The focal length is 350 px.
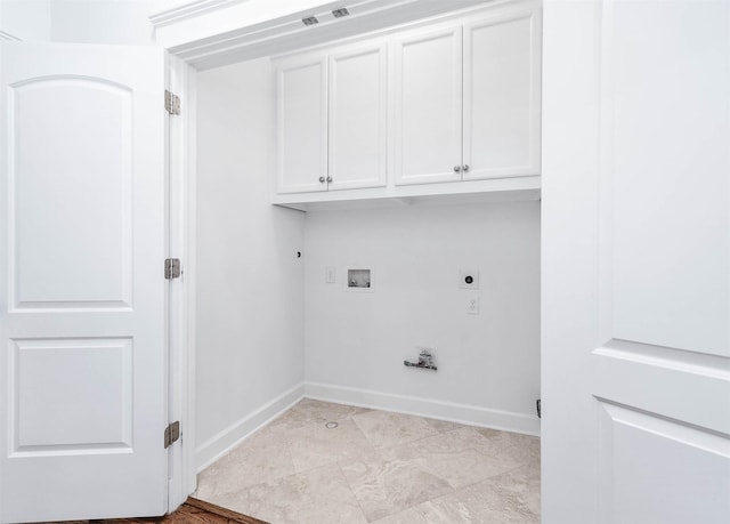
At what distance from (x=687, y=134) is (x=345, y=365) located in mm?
2435

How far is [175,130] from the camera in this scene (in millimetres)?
1568

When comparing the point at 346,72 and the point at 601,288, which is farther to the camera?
the point at 346,72

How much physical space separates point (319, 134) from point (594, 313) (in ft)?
6.41

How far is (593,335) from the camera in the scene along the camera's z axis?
34.6 inches

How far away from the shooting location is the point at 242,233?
7.13ft

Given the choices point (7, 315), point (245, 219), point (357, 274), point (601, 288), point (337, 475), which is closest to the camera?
point (601, 288)

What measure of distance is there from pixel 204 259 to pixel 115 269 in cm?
45

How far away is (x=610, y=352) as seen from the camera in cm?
86

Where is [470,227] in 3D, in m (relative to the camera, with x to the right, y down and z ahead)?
(0.72, -0.23, 2.41)

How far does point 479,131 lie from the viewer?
1.96m

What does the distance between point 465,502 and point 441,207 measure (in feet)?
5.66

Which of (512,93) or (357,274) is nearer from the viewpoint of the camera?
(512,93)

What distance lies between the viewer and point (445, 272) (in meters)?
2.48

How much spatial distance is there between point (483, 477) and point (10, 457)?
6.96ft

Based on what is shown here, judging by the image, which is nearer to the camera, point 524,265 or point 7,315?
point 7,315

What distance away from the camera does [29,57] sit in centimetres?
143

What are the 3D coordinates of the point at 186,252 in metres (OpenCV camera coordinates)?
(-0.82, -0.04, 1.62)

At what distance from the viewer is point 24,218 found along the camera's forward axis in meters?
1.43

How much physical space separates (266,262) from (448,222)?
129 centimetres

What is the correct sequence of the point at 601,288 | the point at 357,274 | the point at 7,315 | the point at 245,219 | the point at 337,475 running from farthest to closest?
the point at 357,274 → the point at 245,219 → the point at 337,475 → the point at 7,315 → the point at 601,288

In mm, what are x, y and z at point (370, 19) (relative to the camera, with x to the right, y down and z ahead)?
(19, -895, 1299)

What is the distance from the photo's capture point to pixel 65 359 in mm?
1452
